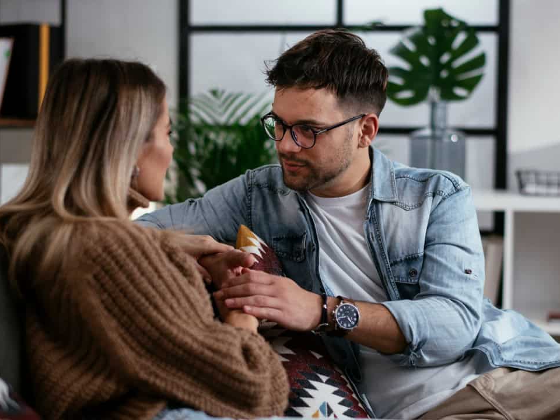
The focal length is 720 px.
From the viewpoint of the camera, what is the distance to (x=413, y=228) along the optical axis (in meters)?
1.77

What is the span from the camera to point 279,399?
4.09 ft

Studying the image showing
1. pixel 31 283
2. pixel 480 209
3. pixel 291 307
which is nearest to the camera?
pixel 31 283

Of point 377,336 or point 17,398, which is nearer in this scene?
point 17,398

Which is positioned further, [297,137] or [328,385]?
[297,137]

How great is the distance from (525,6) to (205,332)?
294 cm

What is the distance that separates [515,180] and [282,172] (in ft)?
6.61

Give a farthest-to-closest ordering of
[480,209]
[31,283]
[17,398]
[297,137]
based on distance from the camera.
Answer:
1. [480,209]
2. [297,137]
3. [31,283]
4. [17,398]

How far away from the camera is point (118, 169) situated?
49.6 inches

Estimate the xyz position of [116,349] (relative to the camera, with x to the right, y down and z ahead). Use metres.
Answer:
(-0.25, 0.22, 1.13)

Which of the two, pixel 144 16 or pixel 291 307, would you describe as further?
pixel 144 16

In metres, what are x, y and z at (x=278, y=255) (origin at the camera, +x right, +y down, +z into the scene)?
(0.00, 0.12, 1.85)

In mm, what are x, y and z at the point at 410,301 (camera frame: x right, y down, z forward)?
(294, 205, 1616)

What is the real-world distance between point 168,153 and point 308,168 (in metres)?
0.47

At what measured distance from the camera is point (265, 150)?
10.4ft

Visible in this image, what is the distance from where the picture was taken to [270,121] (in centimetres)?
194

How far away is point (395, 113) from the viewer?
12.2ft

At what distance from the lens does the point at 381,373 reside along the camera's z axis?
1681 mm

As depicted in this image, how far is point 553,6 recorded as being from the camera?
3.48 meters

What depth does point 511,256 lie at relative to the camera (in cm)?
337

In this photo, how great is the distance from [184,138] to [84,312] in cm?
223

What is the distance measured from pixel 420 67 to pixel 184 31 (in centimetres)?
124

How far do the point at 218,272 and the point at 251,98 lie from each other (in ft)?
7.43
